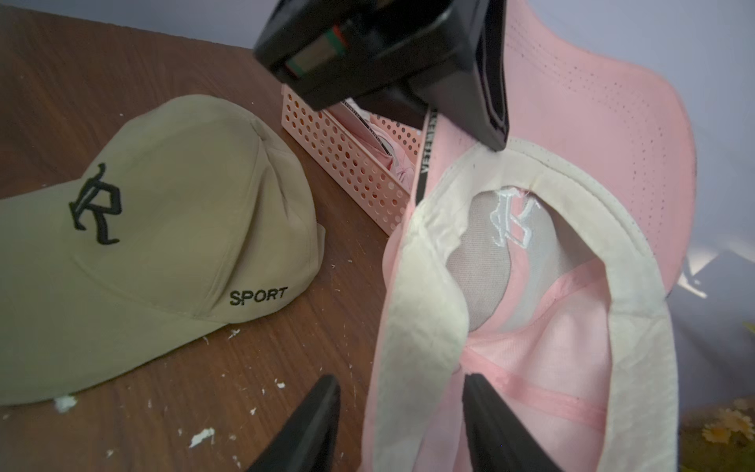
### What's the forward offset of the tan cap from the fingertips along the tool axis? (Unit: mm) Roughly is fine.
That'd be 113 mm.

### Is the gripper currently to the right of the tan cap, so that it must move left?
Yes.

